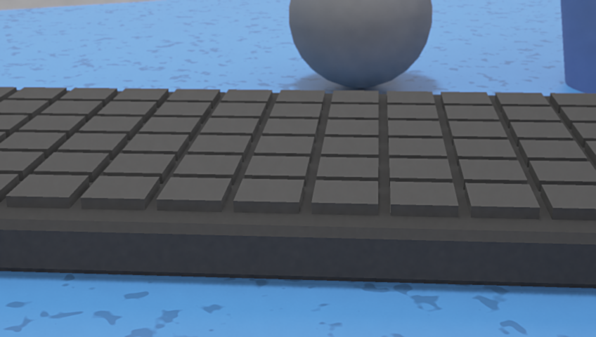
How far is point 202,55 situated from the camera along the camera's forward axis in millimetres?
463

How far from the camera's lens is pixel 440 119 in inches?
11.53

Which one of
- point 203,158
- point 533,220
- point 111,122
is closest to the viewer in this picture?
point 533,220

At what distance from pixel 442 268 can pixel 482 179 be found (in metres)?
0.033

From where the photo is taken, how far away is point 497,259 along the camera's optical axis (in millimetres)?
205

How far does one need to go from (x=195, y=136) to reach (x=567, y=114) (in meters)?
0.119

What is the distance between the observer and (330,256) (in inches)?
8.22

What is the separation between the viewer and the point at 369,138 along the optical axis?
10.38 inches

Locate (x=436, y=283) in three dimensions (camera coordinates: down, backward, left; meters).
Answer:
(0.027, -0.211, -0.033)

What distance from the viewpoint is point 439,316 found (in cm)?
19.6

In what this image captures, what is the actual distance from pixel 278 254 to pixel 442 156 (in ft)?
0.208

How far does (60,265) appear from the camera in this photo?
21.6 cm

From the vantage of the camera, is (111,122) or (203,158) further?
(111,122)

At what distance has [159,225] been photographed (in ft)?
0.694

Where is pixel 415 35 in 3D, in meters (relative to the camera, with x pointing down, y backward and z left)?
(-0.055, -0.367, -0.048)

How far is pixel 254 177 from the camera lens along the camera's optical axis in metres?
0.234

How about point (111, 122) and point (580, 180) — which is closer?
point (580, 180)

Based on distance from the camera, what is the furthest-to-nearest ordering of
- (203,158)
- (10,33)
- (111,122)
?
(10,33) > (111,122) > (203,158)

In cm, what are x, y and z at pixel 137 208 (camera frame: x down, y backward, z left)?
(1.0, -21.9, 3.9)

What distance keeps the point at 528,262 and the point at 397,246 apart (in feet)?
0.099

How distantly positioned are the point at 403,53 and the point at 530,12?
0.245m

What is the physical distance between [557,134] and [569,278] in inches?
2.82

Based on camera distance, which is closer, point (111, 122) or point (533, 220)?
point (533, 220)
